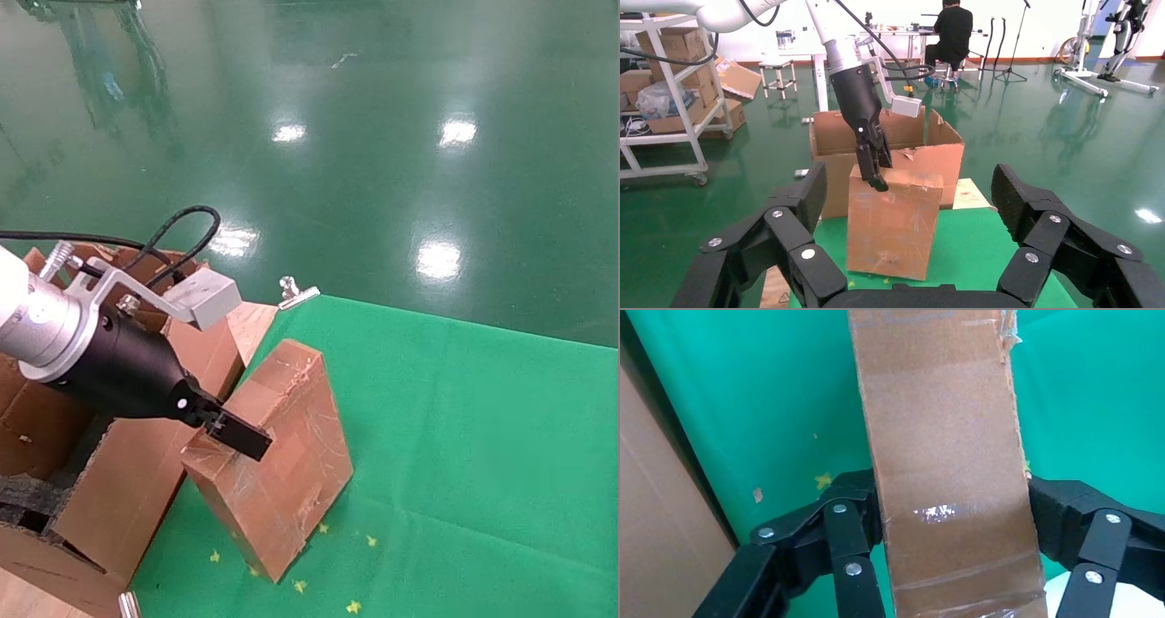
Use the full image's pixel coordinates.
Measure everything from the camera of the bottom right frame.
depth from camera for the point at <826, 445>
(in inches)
14.3 in.
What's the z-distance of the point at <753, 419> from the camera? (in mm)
350 mm.
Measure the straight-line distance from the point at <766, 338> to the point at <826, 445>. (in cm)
10.6 cm.
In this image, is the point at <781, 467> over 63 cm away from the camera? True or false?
False.
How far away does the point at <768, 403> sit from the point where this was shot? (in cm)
34.9 cm.
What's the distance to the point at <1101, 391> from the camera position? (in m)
0.399 m.
